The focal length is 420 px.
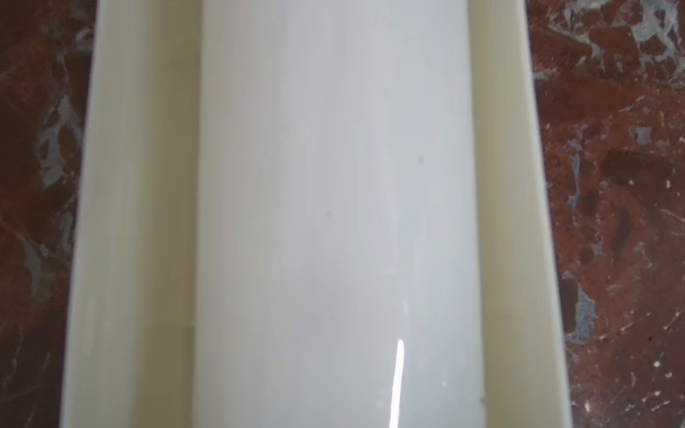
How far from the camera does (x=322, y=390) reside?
6.0 centimetres

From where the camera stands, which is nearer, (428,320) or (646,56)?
(428,320)

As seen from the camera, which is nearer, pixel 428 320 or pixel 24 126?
pixel 428 320

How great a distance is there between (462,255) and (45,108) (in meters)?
0.147

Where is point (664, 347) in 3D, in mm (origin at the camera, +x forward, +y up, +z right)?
(144, -45, 115)

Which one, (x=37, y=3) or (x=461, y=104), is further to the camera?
(x=37, y=3)

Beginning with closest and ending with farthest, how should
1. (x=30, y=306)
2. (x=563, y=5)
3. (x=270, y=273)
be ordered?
(x=270, y=273) < (x=30, y=306) < (x=563, y=5)

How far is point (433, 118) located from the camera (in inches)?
2.87

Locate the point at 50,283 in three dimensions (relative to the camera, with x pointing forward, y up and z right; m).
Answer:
(0.133, -0.021, -0.093)

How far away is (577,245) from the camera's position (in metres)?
0.150

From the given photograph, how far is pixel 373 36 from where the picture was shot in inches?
2.80

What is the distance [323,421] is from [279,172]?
0.036 meters

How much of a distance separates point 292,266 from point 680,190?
0.167 meters

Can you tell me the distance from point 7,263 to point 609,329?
0.665 ft

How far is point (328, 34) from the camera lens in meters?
0.070

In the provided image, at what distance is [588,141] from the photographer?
0.160 metres

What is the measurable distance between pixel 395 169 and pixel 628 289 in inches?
5.03

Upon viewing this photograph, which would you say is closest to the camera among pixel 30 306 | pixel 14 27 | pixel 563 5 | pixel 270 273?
pixel 270 273

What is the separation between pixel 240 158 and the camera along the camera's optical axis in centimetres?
6.9

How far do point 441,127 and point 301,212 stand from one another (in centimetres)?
2.8

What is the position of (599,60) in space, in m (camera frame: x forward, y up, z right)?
(0.168, 0.056, 0.101)

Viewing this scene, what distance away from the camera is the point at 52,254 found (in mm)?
135

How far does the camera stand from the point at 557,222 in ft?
0.497
